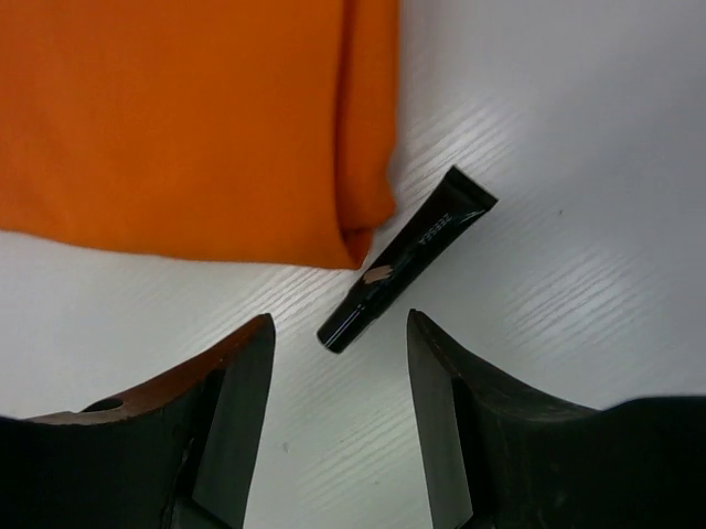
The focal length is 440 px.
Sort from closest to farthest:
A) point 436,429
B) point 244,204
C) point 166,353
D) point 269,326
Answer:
point 436,429 < point 269,326 < point 244,204 < point 166,353

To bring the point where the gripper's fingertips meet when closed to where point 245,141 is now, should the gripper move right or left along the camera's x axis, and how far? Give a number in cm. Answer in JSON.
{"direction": "left", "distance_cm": 3.9}

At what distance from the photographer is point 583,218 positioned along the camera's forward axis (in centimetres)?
18.7

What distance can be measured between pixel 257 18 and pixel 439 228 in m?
0.109

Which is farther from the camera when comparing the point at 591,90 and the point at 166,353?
the point at 166,353

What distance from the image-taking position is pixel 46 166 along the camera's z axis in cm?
20.3

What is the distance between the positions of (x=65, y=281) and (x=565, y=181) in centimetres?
26.7

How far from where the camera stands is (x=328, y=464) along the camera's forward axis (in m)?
0.225

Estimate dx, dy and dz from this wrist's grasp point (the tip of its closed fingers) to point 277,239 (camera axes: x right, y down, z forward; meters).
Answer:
(-0.026, -0.031, 0.029)

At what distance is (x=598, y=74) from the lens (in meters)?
0.179

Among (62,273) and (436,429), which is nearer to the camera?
(436,429)

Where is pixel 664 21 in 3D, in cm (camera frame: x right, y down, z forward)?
(12.3, -9.8, 17.2)

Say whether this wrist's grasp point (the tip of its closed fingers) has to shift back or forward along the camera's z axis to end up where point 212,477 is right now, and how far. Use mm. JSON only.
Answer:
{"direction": "back", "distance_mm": 66}

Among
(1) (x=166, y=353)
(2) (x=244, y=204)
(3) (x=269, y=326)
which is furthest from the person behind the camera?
(1) (x=166, y=353)

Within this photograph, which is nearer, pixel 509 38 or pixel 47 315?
pixel 509 38

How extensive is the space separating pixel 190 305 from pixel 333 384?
86 millimetres

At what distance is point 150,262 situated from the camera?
23.3 cm

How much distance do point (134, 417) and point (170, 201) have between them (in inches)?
5.67

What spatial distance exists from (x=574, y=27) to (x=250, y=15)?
0.131 meters

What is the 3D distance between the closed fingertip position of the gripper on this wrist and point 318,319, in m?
0.069

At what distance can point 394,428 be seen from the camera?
215 millimetres

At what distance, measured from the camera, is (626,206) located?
0.183 meters

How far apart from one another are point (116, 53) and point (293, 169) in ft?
0.318

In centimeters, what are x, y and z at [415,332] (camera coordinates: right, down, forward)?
(1.8, 1.9, 12.9)

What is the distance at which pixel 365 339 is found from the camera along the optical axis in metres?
0.212

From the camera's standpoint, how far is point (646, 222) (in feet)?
0.596

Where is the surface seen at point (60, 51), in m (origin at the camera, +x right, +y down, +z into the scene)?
(-0.131, -0.096, 0.192)
